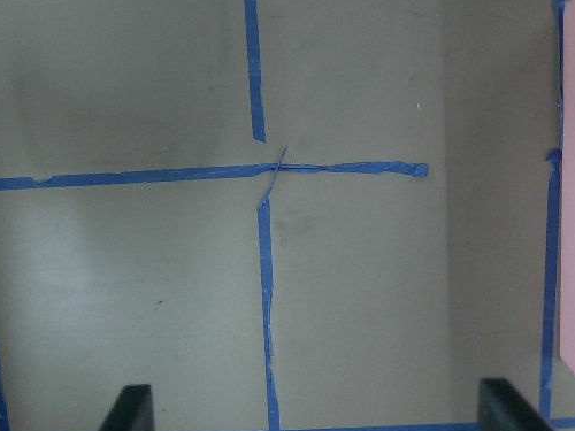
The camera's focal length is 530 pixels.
The spot at column 292, row 307 is how far from the spot at column 541, row 331 in centimetres? Digits only. Answer: 21.1
The spot at column 568, row 379 is how far from the spot at column 28, row 10 in centimetres? Digits only. Answer: 54.2
The spot at column 353, row 128 is how far from the spot at column 453, row 282 in centimetres? Digits only. Answer: 15.4
distance from camera to the spot at column 568, row 379 in centimetres? Digits only. Answer: 46.9
Depth estimate for the spot at column 353, row 128, please. Report lengths in centimetres. Digits only. Answer: 42.8
Range to the spot at column 28, row 10 in centimetres? Digits only. Answer: 40.8
What's the depth to the spot at column 351, row 152 in centimetres? Digits only. Answer: 43.2
Tell me the distance between the camera and the spot at column 541, row 331. Report lengths in centimetres. Digits only. Answer: 46.1
